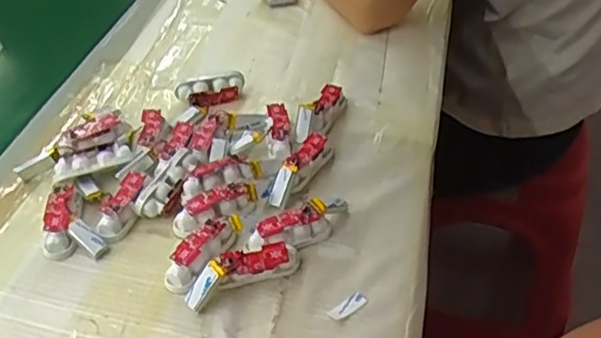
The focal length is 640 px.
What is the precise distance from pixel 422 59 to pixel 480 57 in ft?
0.82

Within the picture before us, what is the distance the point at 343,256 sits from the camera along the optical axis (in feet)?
1.45

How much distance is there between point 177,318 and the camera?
15.79 inches

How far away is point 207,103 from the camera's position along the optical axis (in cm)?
56.1

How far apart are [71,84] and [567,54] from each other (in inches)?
23.37

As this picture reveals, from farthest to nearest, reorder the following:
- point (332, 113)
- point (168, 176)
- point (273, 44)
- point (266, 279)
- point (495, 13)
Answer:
1. point (495, 13)
2. point (273, 44)
3. point (332, 113)
4. point (168, 176)
5. point (266, 279)

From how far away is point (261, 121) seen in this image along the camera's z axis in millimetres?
530

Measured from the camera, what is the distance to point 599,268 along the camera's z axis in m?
1.49

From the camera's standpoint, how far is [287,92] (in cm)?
58.6

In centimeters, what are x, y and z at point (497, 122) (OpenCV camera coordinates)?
(26.3, -6.2, 85.0)

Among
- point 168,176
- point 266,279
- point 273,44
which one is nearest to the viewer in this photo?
point 266,279

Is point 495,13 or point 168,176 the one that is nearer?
point 168,176

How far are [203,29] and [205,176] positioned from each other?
9.63 inches

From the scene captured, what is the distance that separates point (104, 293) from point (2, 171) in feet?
0.51

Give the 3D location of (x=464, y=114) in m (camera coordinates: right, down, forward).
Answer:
(0.221, -0.073, 0.858)

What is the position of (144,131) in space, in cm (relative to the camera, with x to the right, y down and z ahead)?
(-12.5, -3.0, 51.0)

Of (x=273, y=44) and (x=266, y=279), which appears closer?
(x=266, y=279)

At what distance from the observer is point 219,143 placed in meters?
0.50

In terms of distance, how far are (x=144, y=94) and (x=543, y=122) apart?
1.741 ft

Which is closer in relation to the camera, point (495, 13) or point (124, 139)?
point (124, 139)

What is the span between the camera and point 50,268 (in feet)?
1.41

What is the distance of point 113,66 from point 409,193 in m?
0.32

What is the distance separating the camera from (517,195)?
3.078 feet
